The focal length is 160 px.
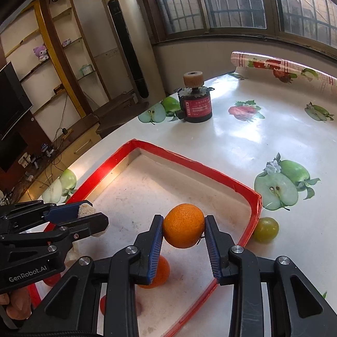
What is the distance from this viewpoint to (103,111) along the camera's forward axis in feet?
4.289

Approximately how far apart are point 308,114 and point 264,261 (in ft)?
1.141

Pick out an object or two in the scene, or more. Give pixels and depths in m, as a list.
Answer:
- green-yellow round fruit [266, 229]: 0.118 m

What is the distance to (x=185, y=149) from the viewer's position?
0.802ft

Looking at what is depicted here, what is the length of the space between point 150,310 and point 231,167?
0.195 meters

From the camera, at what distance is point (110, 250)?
0.532ft

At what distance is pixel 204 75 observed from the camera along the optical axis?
1398 millimetres

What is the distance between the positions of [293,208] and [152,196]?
0.568 feet

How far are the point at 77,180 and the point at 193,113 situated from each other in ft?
0.794

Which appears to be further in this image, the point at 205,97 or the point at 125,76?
the point at 125,76

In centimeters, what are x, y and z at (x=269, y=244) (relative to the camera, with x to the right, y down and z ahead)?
(10.0, 7.5, 12.3)

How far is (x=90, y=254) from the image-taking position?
6.43 inches

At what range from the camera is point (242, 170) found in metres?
0.190

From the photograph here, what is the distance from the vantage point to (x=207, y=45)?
111.4 centimetres

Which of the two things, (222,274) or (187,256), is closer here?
(222,274)

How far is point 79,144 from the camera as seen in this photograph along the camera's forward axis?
4.923 ft

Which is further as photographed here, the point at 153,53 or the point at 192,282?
the point at 153,53

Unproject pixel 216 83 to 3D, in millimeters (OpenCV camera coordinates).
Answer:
(124, -234, 377)
